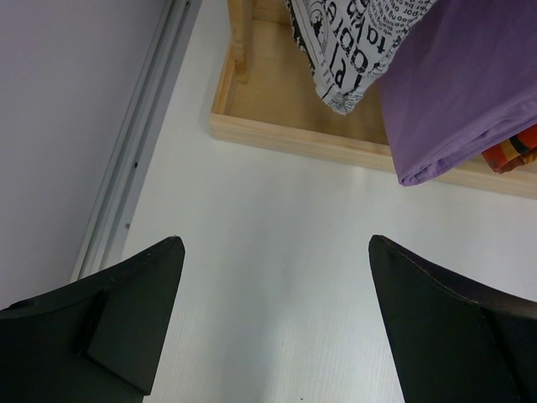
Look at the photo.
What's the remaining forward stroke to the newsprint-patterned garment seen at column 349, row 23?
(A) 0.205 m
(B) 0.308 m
(A) 0.205 m
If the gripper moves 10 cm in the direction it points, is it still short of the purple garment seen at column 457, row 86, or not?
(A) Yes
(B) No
(A) Yes
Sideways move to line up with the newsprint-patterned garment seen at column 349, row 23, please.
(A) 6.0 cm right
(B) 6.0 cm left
(A) 6.0 cm right
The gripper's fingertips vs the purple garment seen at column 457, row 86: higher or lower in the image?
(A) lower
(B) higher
(A) lower
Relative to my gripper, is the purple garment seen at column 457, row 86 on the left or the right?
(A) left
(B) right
(B) right
